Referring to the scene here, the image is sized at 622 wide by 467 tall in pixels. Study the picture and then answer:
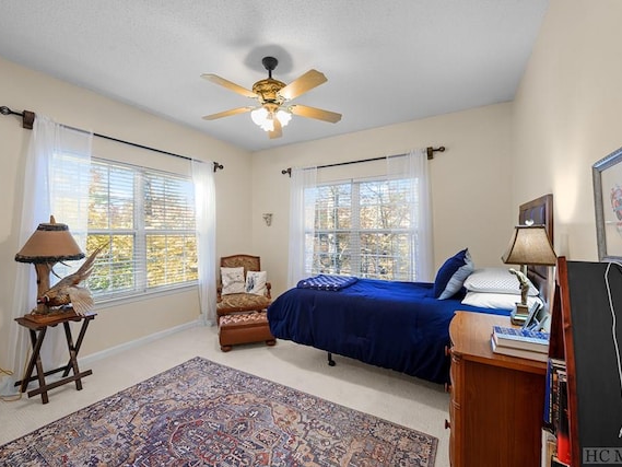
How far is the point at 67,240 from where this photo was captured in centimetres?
234

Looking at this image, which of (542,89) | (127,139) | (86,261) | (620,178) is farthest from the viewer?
(127,139)

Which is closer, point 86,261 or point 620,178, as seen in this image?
point 620,178

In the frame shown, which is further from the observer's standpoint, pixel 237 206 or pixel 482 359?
pixel 237 206

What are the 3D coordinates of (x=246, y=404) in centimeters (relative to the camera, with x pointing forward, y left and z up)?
(222, 50, -132)

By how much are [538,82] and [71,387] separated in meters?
4.50

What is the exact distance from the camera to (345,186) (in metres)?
4.23

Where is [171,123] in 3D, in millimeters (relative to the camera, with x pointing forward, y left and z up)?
(3701, 1828, 1440)

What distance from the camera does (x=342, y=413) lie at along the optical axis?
2.11 meters

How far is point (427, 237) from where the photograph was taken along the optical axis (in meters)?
3.54

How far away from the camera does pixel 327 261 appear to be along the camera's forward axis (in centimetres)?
433

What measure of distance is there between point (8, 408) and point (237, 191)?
3.46 metres

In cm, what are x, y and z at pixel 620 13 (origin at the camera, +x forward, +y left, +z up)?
(105, -110, 79)

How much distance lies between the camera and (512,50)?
91.4 inches

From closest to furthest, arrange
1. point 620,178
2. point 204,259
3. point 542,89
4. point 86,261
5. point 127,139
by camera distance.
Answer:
point 620,178 → point 542,89 → point 86,261 → point 127,139 → point 204,259

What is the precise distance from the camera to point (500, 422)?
1.18m

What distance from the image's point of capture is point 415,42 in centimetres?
220

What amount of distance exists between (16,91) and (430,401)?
14.2 feet

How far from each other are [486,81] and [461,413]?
9.54 ft

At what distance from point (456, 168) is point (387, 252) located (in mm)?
1311

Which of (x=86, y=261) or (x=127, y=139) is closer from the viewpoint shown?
(x=86, y=261)

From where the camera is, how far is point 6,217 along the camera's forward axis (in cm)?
237

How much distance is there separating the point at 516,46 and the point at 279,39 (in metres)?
1.84
